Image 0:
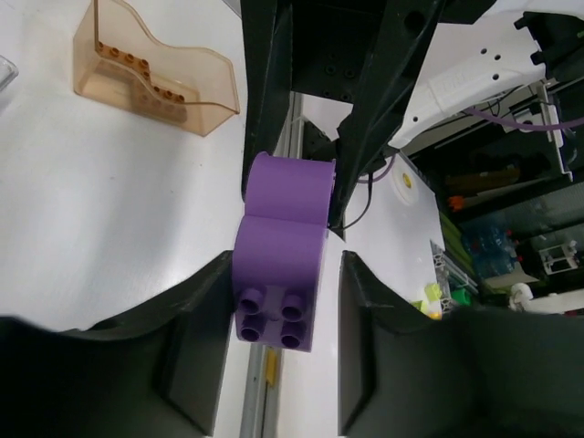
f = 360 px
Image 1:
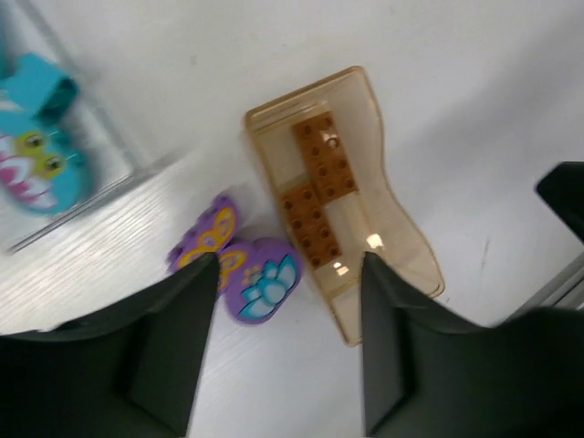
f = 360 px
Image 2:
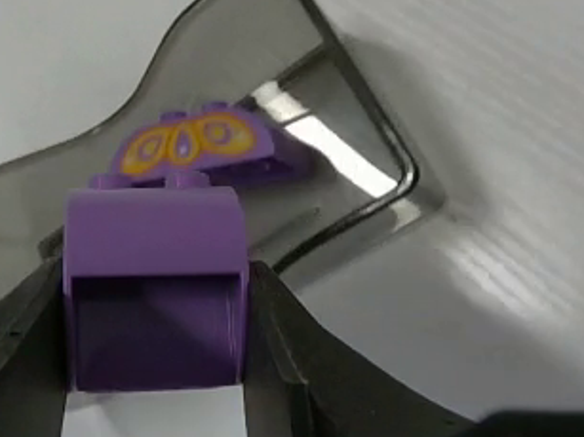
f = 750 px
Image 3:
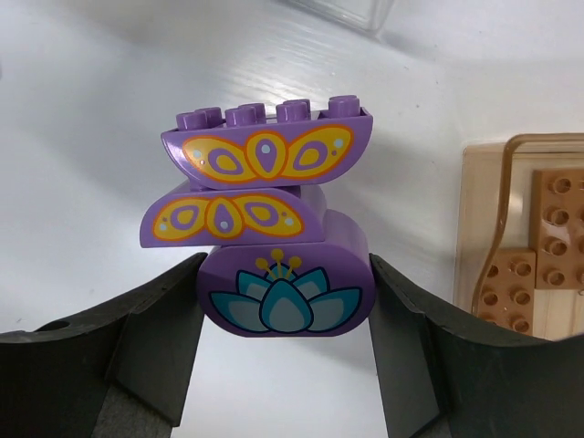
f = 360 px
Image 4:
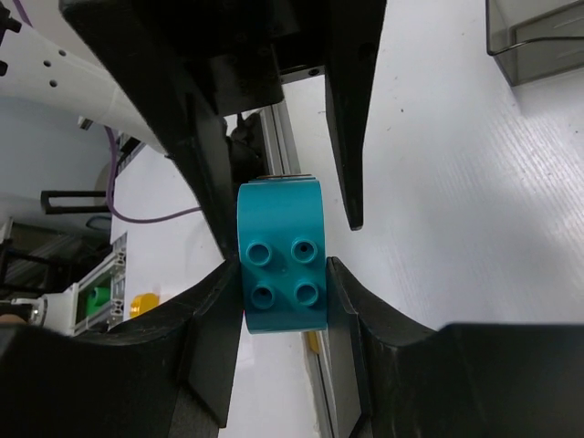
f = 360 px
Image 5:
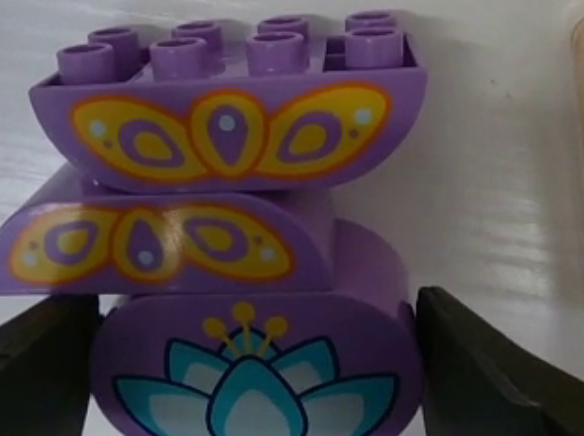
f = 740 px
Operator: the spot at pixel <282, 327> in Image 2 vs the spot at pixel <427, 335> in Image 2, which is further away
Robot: The spot at pixel <427, 335> in Image 2
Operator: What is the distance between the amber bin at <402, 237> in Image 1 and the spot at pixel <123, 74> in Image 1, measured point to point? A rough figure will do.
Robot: 9 inches
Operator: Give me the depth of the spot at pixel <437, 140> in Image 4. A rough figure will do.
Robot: 15 inches
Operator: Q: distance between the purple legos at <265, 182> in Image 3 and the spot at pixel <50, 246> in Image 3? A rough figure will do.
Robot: 8 inches
